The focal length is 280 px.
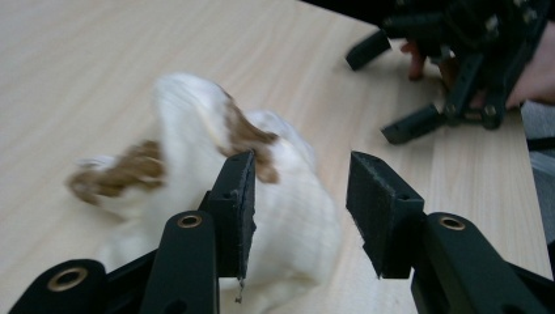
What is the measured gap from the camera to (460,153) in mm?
236

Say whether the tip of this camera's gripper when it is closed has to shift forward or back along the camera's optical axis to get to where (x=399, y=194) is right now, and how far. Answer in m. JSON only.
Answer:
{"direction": "back", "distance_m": 0.040}

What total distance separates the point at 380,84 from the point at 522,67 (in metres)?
0.109

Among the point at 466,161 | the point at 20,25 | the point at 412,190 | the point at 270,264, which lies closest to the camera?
the point at 412,190

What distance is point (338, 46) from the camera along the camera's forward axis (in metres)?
0.306

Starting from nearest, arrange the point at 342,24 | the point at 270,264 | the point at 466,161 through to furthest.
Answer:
the point at 270,264, the point at 466,161, the point at 342,24

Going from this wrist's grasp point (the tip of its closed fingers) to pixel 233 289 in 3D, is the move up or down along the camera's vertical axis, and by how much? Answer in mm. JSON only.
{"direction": "down", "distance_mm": 64}

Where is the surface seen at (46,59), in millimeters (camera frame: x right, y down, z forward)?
(-194, -82, 237)

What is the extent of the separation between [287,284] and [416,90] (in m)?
0.226

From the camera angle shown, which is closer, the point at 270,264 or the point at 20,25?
the point at 270,264

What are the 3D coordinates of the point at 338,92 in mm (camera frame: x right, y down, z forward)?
(57, -59, 261)

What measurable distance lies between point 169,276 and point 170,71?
230 mm

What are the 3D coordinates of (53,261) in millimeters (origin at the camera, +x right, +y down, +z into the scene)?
(-119, 56, 149)

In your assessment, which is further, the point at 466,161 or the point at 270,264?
the point at 466,161

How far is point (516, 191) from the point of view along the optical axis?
0.723ft

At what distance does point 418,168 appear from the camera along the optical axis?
0.221 meters

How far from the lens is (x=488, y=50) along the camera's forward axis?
0.194m

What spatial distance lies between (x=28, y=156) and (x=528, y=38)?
33.2 centimetres

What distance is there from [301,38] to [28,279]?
0.963 feet

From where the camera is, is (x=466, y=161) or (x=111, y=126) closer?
(x=111, y=126)

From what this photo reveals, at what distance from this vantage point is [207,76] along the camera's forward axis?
0.821 ft

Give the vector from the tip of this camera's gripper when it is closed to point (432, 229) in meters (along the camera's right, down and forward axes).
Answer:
(0.026, 0.010, -0.047)

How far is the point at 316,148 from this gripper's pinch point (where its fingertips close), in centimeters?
10.8

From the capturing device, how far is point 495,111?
0.181 metres

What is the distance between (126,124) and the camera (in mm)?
208

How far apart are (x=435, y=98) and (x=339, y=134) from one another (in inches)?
4.70

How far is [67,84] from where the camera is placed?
22.3 cm
